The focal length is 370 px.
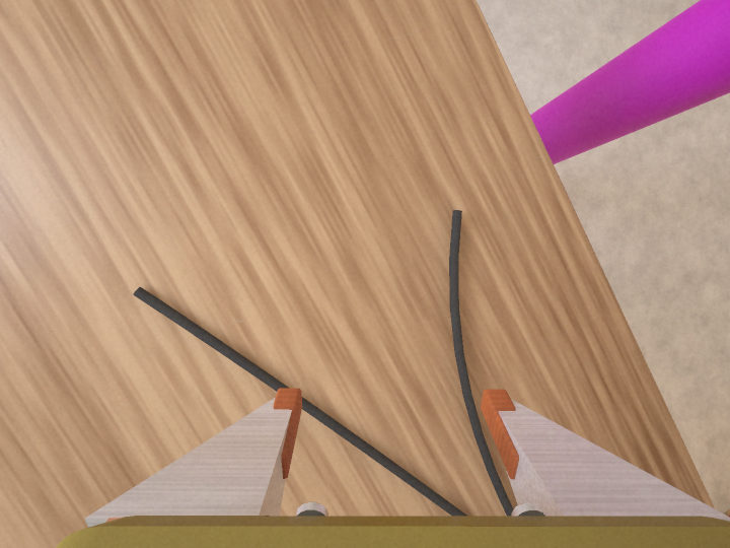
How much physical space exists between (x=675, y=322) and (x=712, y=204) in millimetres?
367

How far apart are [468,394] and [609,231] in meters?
1.057

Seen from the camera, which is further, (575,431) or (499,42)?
(499,42)

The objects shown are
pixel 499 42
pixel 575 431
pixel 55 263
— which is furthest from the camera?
pixel 499 42

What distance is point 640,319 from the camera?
42.53 inches

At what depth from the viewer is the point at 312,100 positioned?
0.220 meters

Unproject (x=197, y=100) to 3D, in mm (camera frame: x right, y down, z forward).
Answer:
(-95, -98, 210)

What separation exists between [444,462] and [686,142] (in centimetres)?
133.0

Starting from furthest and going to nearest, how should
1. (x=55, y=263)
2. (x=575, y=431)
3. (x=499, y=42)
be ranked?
(x=499, y=42) → (x=575, y=431) → (x=55, y=263)

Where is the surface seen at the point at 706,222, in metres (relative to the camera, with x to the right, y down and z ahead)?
(1.013, -0.152, 1.105)

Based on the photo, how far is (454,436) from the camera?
0.782ft

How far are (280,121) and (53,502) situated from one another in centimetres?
24.7

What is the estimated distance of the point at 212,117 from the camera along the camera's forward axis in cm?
21.1

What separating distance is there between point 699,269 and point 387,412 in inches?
51.81

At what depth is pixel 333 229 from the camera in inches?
8.79

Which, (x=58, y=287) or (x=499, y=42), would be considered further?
(x=499, y=42)

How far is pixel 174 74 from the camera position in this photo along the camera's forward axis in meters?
0.208

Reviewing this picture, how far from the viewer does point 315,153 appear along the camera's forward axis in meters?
0.221

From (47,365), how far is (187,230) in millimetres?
104

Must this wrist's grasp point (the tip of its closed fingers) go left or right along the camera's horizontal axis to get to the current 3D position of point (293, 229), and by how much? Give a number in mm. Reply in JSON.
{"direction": "left", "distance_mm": 50}

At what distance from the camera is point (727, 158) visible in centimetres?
111.0

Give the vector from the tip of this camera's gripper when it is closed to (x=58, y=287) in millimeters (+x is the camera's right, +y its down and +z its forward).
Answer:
(-175, -29, 92)

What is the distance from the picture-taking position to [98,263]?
20.5cm

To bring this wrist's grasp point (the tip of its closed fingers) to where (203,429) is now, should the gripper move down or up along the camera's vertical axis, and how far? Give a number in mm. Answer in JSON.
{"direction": "down", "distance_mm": 53}

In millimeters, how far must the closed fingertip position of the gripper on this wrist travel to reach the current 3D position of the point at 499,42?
1156

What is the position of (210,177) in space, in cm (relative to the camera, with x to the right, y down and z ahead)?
(-8.8, -5.5, 21.2)
